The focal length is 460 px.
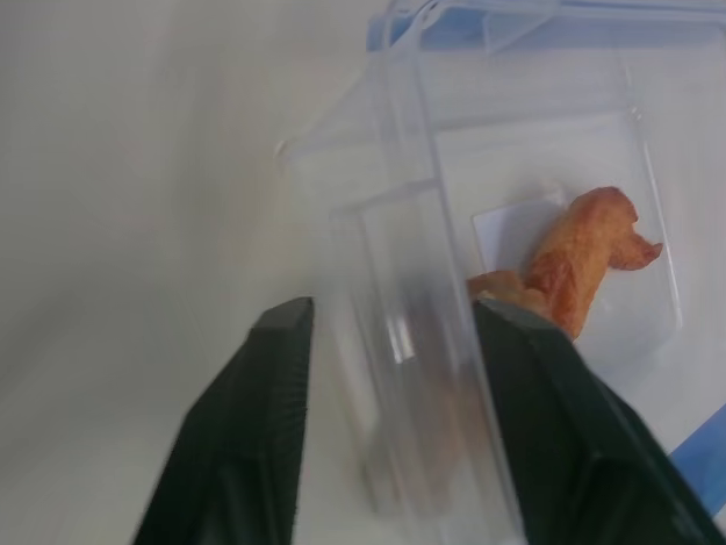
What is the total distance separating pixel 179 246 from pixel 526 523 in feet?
0.31

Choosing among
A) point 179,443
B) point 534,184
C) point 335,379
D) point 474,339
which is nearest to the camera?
point 179,443

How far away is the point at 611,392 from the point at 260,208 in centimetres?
9.0

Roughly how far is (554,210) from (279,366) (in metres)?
0.14

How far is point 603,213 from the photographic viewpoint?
0.15 m

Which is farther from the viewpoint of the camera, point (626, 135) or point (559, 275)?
point (626, 135)

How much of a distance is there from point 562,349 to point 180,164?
9.5 centimetres

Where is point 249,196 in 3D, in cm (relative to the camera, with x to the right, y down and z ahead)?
(-3.0, -2.0, 12.0)

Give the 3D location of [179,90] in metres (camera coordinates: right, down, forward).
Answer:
(-0.046, -0.046, 0.114)

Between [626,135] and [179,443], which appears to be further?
[626,135]

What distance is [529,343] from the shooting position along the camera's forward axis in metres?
0.07

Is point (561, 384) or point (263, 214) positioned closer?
point (561, 384)

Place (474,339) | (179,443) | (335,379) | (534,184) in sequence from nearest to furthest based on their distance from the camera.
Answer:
1. (179,443)
2. (474,339)
3. (335,379)
4. (534,184)

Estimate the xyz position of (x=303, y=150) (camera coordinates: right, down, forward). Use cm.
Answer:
(-1.6, -3.3, 12.5)

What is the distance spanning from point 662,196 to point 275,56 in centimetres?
18.9

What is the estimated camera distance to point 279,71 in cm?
12.4

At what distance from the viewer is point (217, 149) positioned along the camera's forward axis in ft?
0.38

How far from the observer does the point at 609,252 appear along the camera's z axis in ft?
0.51

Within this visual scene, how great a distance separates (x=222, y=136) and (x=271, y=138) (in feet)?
0.04

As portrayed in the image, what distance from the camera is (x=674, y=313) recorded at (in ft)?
0.70

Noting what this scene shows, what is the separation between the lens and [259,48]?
4.85 inches

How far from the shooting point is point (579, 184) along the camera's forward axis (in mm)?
177

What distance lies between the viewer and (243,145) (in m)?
0.12
